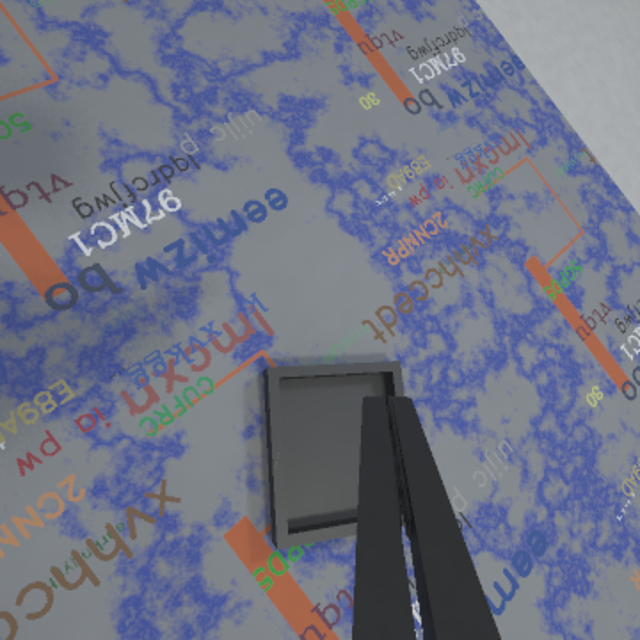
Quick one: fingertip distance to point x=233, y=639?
roughly 7.4 inches
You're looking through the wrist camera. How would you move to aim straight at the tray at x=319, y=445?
left by 1.0 inches, then down by 4.1 inches
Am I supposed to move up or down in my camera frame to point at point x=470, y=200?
up
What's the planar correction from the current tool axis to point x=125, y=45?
left by 6.2 inches, then up by 4.7 inches
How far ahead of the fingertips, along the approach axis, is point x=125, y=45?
roughly 8.9 inches
